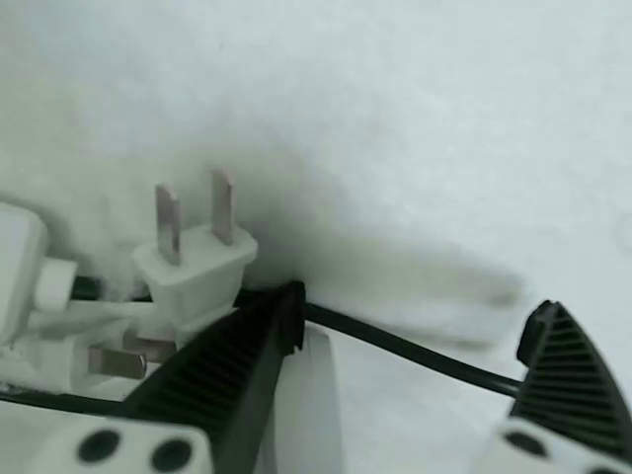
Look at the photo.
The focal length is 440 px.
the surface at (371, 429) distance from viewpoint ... 18 centimetres
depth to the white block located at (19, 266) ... 9 centimetres
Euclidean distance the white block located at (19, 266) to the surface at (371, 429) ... 14 centimetres
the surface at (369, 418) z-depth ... 17 centimetres
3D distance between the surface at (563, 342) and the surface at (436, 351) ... 5 centimetres
